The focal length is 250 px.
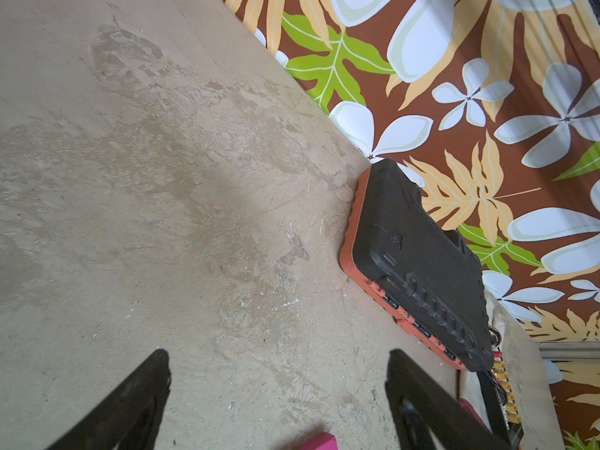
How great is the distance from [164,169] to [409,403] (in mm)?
233

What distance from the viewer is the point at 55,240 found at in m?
0.157

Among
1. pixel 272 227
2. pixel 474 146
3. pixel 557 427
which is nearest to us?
pixel 272 227

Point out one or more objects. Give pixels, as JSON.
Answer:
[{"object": "magenta block", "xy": [313, 441]}]

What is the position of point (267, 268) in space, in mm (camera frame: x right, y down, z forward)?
(-34, 42, 257)

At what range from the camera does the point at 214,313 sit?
0.686 feet

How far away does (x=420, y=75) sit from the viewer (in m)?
0.397

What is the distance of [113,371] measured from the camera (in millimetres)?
155

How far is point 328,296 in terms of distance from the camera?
29.9 centimetres

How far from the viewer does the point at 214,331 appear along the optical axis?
0.671 feet

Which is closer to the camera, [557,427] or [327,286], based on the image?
[327,286]

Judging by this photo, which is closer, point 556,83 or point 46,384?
point 46,384

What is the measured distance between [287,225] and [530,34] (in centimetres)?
37.3

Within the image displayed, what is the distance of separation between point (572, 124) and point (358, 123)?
0.292m

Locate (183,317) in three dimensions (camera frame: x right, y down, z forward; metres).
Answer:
(-0.092, 0.068, 0.193)

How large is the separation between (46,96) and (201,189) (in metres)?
0.132

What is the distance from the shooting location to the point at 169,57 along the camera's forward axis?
10.51 inches

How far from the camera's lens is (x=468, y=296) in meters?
0.393
